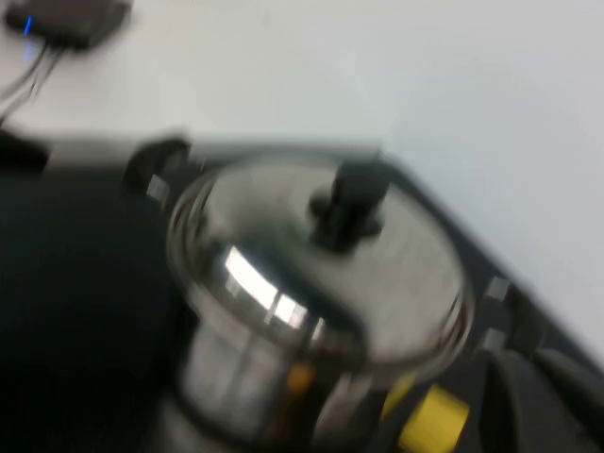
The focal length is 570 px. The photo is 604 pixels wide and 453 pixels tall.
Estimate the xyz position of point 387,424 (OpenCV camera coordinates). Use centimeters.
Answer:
(7.4, 15.2, 45.5)

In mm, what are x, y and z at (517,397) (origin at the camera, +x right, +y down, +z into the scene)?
(37, 27, 94)

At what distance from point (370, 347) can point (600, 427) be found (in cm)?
28.6

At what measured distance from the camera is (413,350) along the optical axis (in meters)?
0.38

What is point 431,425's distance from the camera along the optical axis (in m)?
0.47

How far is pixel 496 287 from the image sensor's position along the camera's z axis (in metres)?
0.64

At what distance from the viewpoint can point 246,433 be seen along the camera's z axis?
40.8 centimetres

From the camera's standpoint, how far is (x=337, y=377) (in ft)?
1.21

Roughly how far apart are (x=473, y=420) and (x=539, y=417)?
0.45 meters

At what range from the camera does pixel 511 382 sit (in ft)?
0.33

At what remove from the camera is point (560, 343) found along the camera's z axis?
0.62 m

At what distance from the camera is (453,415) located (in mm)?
483

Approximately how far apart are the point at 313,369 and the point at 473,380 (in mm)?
231

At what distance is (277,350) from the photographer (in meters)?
0.37

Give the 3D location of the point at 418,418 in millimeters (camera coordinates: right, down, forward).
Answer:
(101, 151, 465)
